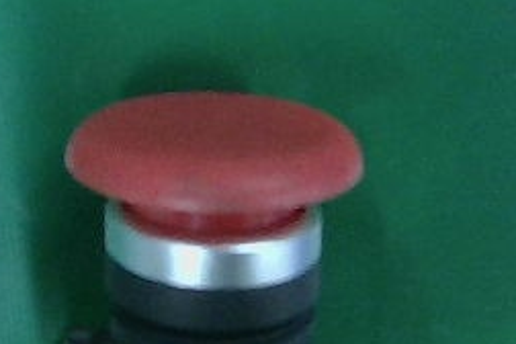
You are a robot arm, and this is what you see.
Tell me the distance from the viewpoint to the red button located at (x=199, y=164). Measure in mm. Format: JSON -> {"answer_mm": 125}
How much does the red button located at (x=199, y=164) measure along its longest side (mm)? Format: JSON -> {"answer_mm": 40}
